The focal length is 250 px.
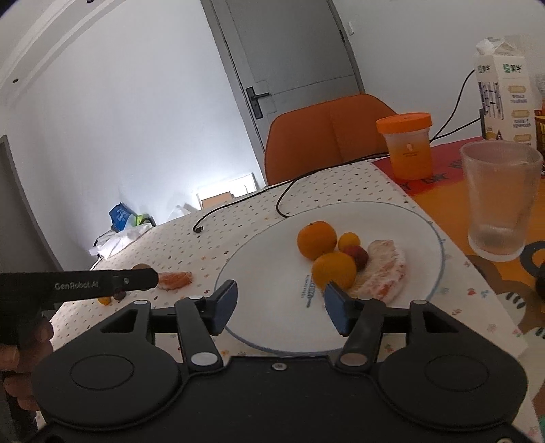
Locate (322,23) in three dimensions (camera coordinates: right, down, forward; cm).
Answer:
(29.5, -142.6, 136.2)

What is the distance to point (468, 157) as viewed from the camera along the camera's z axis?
0.166 meters

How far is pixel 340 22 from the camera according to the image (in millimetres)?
1335

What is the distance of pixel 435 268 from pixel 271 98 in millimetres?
1714

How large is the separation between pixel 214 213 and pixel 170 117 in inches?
57.70

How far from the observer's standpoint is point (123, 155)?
173.4 cm

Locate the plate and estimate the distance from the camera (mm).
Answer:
(259,273), 269 mm

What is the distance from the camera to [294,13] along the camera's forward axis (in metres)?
1.325

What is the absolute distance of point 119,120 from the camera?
160.6 cm

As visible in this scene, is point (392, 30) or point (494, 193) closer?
point (494, 193)

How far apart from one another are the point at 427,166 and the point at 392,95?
3.638ft

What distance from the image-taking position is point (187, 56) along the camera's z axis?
1445 millimetres

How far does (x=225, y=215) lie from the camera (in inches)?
21.13

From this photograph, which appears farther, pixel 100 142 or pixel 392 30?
pixel 100 142

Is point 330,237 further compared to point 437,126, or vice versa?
point 437,126

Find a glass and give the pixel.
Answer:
(499, 201)

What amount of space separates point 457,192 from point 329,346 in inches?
12.45

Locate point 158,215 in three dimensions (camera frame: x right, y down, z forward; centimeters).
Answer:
(-102.0, -8.6, 196.7)

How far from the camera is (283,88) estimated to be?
5.173ft
